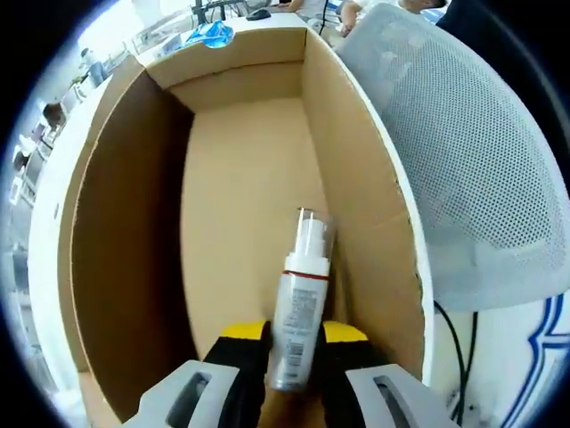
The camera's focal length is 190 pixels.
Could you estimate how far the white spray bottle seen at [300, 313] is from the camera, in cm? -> 9.3cm.
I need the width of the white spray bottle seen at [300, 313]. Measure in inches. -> 1.0in.
